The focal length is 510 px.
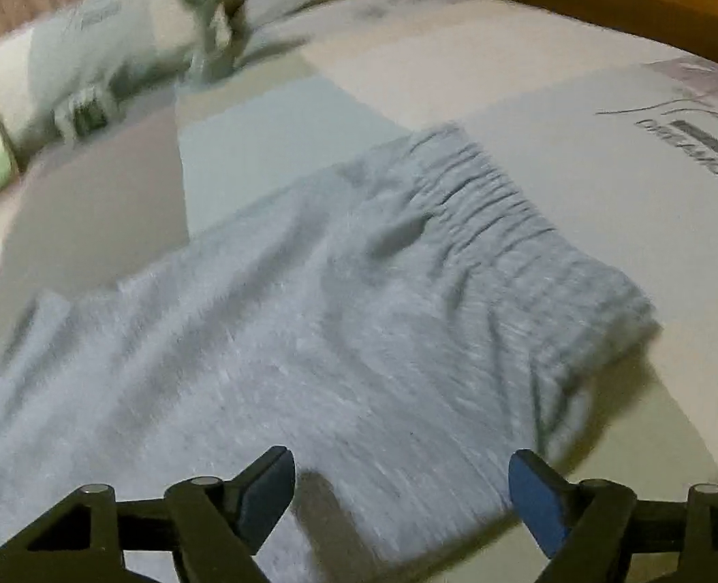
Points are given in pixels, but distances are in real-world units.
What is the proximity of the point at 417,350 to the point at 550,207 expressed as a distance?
0.124 m

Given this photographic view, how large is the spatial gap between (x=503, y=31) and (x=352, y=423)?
503 millimetres

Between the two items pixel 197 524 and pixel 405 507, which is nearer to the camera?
pixel 197 524

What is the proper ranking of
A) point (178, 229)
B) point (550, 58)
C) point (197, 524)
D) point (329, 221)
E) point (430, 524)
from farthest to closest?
point (550, 58) → point (178, 229) → point (329, 221) → point (430, 524) → point (197, 524)

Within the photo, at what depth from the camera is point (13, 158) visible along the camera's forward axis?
2.185ft

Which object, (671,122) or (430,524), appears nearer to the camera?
(430,524)

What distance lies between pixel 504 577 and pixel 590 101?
33.8 centimetres

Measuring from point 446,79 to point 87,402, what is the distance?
15.06 inches

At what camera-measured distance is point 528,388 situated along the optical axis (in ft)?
0.528

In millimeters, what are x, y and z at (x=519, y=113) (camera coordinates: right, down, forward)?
(115, -134, 346)

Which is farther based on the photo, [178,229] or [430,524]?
[178,229]

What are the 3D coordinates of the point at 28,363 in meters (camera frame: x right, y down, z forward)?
(-0.223, 0.042, 0.287)

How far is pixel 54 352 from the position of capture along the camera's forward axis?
283 millimetres

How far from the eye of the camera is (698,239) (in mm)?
212

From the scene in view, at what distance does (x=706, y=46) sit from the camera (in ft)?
1.211

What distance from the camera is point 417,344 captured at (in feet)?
0.630

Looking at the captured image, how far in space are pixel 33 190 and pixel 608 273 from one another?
0.687 m

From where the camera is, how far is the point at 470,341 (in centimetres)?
18.3

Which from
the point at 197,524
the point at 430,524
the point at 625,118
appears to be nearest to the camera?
the point at 197,524

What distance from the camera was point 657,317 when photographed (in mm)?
191

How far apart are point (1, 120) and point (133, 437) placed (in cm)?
78.3

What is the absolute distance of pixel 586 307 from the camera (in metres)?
0.171

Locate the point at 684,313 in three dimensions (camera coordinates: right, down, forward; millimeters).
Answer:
(140, 7, 188)
